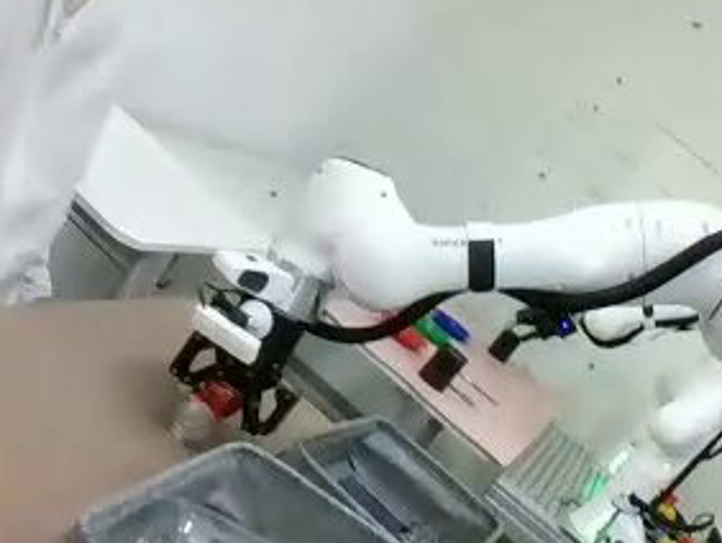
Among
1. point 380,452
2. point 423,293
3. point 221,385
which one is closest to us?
point 423,293

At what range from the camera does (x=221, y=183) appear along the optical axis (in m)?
2.42

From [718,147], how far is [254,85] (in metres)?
1.62

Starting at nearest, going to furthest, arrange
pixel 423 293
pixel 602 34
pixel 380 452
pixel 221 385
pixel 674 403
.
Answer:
pixel 423 293 < pixel 221 385 < pixel 380 452 < pixel 674 403 < pixel 602 34

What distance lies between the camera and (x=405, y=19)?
3.24 metres

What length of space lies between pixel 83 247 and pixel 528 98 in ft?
7.22

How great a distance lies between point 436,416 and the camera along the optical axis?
81.79 inches

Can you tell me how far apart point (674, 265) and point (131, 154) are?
1312 millimetres

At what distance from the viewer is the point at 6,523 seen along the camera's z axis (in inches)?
26.39

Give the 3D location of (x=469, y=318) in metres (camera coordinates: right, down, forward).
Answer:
(0.382, 0.165, 3.252)

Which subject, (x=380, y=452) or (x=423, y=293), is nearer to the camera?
(x=423, y=293)

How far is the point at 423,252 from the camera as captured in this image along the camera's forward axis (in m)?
0.90

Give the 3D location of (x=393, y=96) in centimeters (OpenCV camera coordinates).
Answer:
(11.8, -67.0, 350.5)

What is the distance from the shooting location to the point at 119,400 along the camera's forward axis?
95.6 centimetres

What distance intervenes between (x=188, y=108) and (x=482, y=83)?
1.21 m

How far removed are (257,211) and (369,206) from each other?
1.53 metres

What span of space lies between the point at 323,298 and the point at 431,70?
2614 mm

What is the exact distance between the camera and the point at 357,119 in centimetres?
348.4

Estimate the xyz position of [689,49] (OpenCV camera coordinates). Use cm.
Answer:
(117.7, -81.4, 315.4)

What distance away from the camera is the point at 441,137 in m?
3.45

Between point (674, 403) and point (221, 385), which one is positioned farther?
point (674, 403)

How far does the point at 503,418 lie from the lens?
7.735 ft
